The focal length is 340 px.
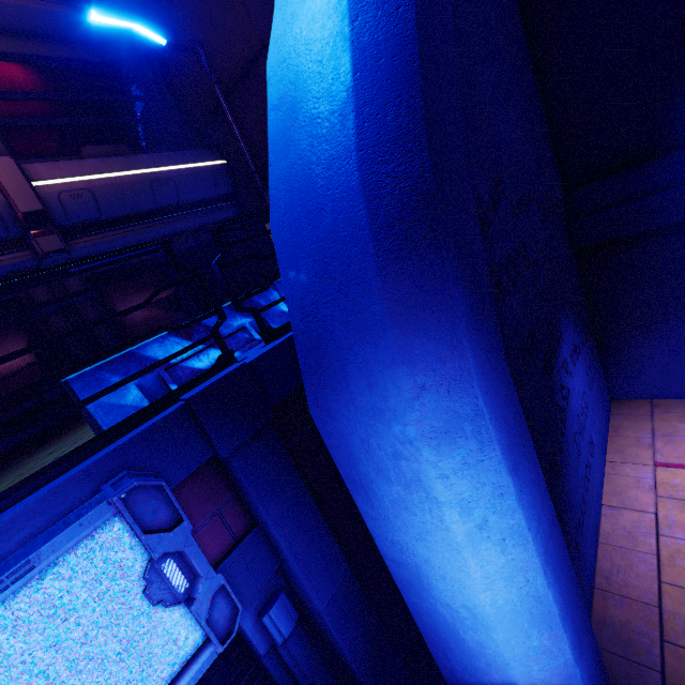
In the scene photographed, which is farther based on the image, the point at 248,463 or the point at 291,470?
the point at 291,470

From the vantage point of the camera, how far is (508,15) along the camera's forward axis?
5.14m

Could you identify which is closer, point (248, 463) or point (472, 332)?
point (472, 332)

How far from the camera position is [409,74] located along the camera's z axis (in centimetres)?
204

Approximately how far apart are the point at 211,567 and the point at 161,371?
187 cm

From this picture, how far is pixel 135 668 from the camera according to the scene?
2170mm

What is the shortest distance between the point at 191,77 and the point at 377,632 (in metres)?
11.8

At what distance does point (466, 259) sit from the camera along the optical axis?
2.14 m

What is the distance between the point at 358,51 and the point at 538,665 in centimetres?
450

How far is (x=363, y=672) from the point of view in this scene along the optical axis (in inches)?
143

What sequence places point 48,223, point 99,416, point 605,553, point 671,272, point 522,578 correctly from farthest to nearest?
1. point 48,223
2. point 671,272
3. point 605,553
4. point 99,416
5. point 522,578

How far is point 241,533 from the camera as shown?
125 inches

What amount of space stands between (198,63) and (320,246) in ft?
30.2

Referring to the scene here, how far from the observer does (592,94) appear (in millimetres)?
5797

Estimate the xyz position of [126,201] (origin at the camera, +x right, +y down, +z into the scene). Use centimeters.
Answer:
(-470, -307, 747)

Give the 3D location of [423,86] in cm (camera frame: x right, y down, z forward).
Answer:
(48, -152, 204)

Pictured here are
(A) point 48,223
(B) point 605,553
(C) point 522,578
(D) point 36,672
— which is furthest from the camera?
(A) point 48,223

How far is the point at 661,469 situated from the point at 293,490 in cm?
610

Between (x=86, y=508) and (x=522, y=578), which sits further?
(x=522, y=578)

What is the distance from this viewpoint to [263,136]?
321 inches

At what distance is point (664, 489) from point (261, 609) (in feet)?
19.8

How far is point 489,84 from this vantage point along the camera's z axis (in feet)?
13.2

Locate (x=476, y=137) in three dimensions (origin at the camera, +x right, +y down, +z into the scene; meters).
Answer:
(1.37, -2.09, 3.49)
